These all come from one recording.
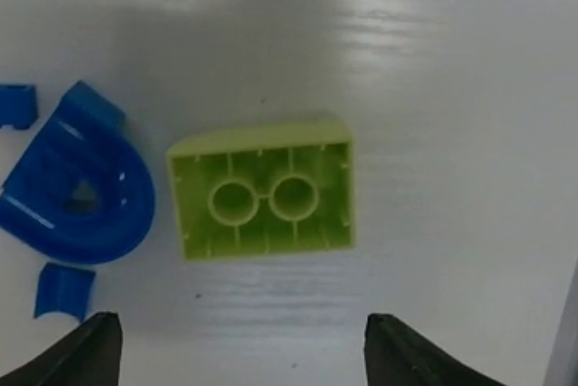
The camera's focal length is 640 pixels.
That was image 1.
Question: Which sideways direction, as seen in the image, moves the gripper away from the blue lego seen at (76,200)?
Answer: Right.

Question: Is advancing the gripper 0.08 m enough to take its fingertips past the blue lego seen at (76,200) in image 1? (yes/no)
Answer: Yes.

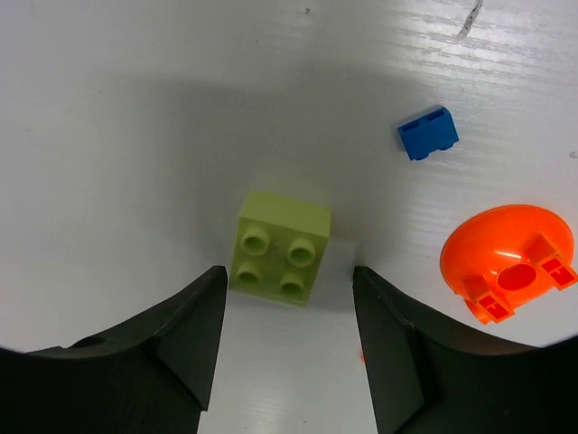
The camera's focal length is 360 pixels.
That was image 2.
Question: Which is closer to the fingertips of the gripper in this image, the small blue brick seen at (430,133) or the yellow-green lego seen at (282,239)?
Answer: The yellow-green lego.

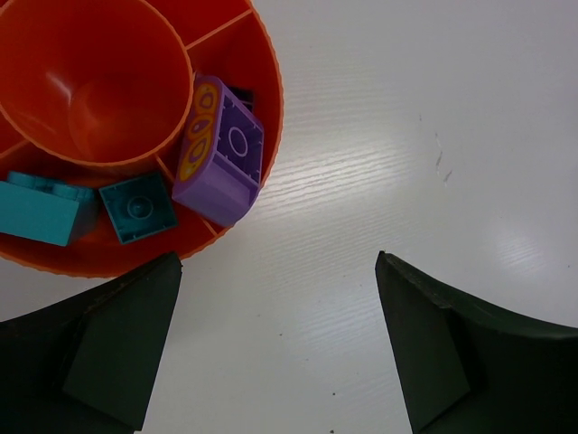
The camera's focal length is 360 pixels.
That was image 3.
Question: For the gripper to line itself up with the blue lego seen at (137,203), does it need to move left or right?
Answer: Left.

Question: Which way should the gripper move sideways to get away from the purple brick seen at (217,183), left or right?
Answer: Right.

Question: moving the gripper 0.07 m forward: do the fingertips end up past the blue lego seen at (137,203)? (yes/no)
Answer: Yes.

